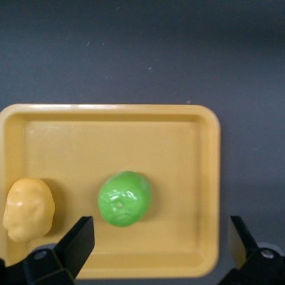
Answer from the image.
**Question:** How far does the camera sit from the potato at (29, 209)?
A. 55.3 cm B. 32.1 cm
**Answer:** B

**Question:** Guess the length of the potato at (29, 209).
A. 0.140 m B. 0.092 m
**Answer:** B

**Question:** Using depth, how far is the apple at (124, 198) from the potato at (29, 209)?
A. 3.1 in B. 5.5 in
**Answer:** B

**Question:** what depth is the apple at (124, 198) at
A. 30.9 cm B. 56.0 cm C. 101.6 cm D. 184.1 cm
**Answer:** A

